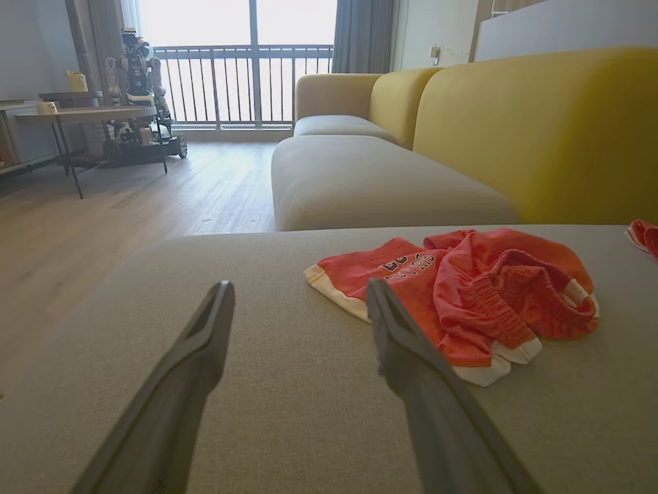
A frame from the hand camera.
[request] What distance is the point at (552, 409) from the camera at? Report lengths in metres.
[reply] 0.256 m
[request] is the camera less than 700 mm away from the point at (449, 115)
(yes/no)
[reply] No
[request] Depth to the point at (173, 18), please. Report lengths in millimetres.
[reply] 3550 mm
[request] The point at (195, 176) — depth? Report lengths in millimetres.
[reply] 2404 mm
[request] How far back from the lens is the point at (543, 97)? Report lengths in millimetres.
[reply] 845 mm
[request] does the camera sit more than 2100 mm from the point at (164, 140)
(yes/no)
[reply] Yes
